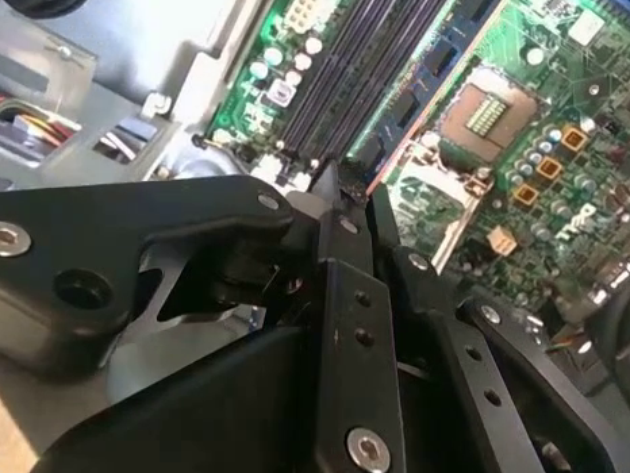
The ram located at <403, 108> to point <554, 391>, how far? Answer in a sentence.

My estimate is 3.6 in.

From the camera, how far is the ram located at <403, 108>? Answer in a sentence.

Its depth is about 6.3 in.

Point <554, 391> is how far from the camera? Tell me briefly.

Close to 3.8 in.

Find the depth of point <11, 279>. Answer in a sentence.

Point <11, 279> sits about 2.6 in away.

